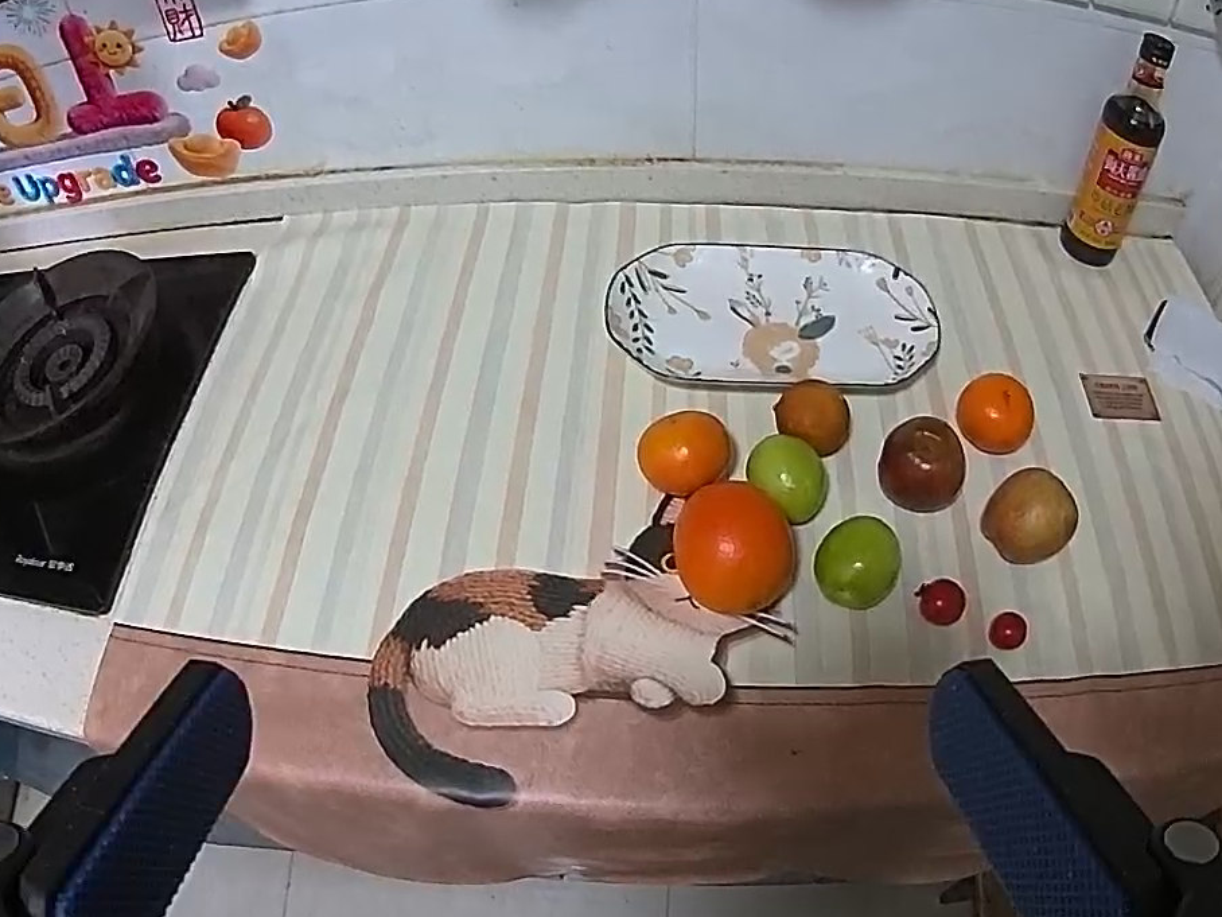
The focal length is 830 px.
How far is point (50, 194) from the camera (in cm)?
81.9
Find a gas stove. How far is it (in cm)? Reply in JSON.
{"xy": [43, 385], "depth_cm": 67.8}
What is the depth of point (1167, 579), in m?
0.512
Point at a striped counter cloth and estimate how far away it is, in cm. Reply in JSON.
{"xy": [421, 370], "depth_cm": 67.9}
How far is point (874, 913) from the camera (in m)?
1.044
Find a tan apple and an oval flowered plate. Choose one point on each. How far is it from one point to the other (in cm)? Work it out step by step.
Tan apple: at (1027, 516), depth ≈ 50.6 cm
Oval flowered plate: at (652, 304), depth ≈ 69.8 cm
Gap in the image plane ≈ 29.5 cm
Depth gap = 69.8 − 50.6 = 19.2 cm
Straight-line distance = √(gap in the image plane² + depth gap²) = √(29.5² + 19.2²) = 35.2 cm
